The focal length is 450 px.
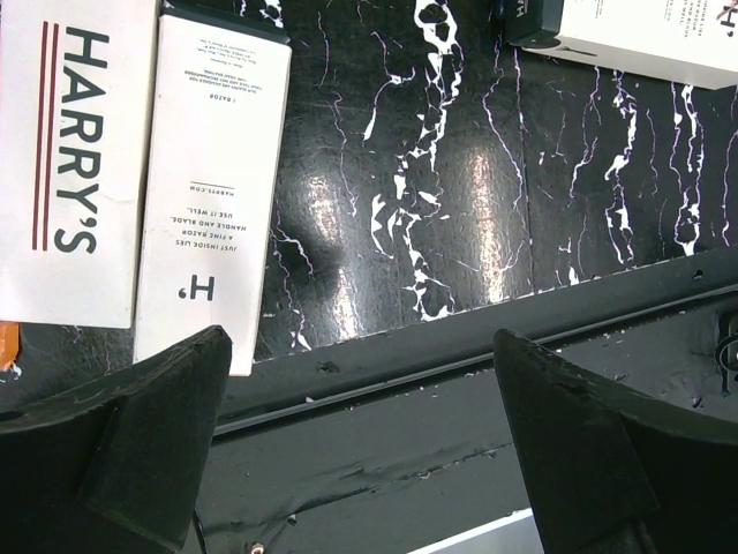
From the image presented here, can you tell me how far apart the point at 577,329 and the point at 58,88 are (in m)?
0.342

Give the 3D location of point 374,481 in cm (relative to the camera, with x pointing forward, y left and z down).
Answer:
(29.6, -0.2, 13.3)

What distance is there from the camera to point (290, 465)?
28.1 centimetres

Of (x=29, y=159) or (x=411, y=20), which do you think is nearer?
(x=29, y=159)

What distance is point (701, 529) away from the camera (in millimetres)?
62

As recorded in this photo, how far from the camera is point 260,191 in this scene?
0.713ft

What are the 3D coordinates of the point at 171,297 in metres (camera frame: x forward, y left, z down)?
(0.215, 0.096, 0.008)

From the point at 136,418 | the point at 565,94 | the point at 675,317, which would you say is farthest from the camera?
the point at 675,317

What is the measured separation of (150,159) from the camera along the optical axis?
0.202 meters

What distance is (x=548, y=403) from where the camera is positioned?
0.106 metres

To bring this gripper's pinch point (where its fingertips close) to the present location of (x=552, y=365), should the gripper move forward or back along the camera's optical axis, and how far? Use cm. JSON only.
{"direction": "back", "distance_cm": 4.0}

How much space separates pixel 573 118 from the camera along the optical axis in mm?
294

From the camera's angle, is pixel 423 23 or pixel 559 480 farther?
pixel 423 23

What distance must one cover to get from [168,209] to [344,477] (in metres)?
0.196

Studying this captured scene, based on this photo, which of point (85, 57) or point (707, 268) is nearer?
point (85, 57)

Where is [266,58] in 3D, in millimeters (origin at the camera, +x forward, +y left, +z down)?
(207, 48, -104)

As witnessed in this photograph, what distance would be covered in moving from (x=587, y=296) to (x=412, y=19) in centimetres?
22.5

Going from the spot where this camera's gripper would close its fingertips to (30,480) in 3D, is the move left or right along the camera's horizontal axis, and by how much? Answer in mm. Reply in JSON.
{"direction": "left", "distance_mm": 44}

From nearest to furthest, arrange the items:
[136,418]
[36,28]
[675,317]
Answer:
[136,418]
[36,28]
[675,317]

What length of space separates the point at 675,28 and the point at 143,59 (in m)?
0.288

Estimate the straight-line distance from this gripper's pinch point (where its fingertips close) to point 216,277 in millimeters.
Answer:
104

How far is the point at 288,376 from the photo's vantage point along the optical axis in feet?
0.954

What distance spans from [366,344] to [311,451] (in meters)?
0.076

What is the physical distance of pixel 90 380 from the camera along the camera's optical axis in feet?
0.801

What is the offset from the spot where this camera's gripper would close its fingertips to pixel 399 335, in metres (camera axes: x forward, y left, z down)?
(0.154, -0.021, 0.017)

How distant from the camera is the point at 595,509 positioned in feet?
0.278

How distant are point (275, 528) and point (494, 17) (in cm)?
34.3
